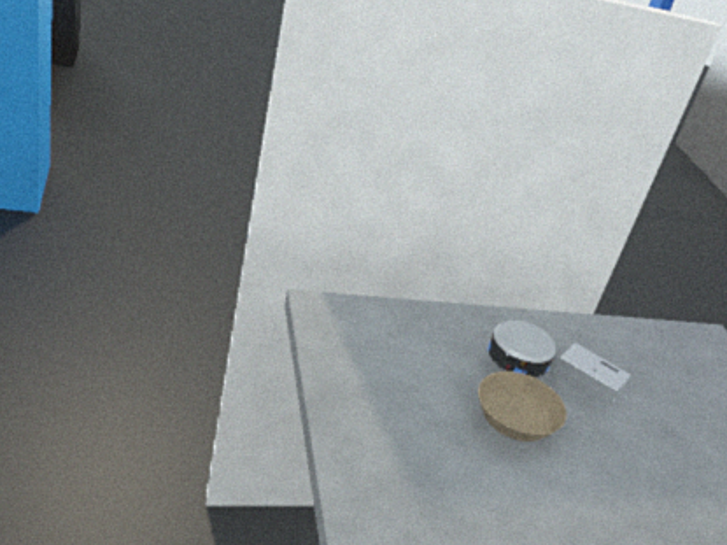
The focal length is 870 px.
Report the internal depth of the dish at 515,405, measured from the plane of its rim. 18 mm
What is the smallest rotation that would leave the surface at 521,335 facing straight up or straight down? 0°
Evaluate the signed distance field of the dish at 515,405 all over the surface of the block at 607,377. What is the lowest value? 63 mm
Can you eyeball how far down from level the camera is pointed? 32°
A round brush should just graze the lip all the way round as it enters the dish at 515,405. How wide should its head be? 108 mm
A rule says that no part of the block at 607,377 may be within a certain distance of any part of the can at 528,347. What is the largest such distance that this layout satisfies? 7 mm
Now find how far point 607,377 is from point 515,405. 141 mm
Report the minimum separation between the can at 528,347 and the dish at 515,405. 19 mm
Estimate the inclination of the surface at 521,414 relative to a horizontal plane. 0°
